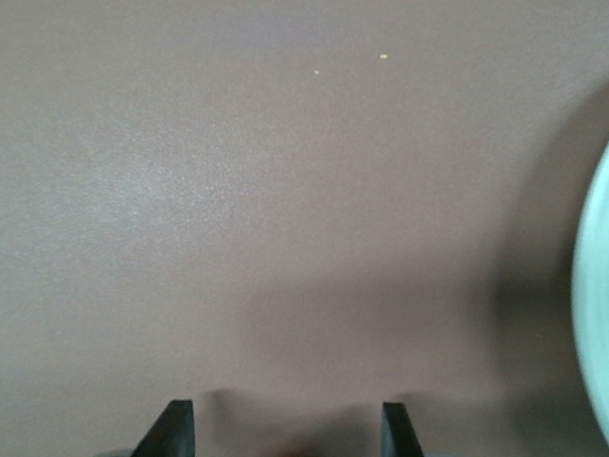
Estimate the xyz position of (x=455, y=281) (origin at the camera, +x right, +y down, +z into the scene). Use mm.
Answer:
(52, 18, 162)

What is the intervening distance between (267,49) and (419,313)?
0.349 ft

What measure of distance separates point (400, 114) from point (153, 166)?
89 mm

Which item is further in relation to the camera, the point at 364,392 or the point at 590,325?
the point at 364,392

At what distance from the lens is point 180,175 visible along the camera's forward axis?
6.71 inches

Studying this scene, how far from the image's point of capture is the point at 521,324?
159 mm

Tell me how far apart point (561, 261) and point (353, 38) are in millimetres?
106

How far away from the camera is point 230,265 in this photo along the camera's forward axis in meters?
0.168

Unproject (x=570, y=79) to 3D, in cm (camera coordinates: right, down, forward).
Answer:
(9.1, -5.1, 16.1)

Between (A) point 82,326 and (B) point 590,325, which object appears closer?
(B) point 590,325

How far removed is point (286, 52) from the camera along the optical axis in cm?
16.9

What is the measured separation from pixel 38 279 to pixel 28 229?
0.061ft

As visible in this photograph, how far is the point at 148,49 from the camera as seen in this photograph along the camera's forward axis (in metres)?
0.173

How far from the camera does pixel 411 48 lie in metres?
0.166

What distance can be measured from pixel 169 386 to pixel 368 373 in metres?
0.071

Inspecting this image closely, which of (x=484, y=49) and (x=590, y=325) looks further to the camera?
(x=484, y=49)

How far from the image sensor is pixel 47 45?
6.92 inches

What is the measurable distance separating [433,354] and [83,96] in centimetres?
15.4

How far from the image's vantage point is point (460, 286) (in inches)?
6.36

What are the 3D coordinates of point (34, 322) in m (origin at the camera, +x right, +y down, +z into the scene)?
(-0.098, 0.034, 0.173)

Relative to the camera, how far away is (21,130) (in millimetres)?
175
